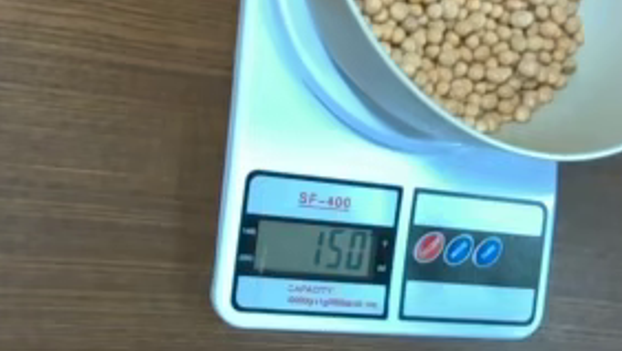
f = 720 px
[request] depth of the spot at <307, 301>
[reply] 290 mm
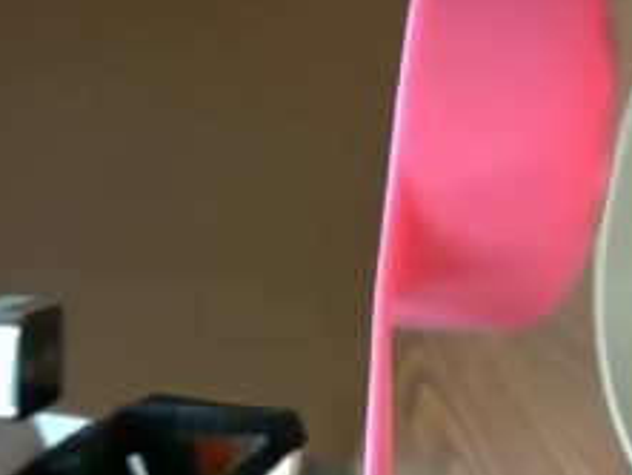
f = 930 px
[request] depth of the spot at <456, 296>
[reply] 149 mm
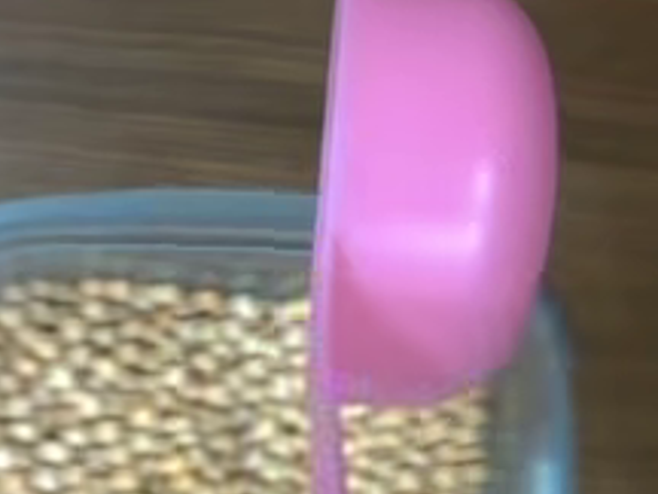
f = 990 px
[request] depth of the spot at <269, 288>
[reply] 257 mm
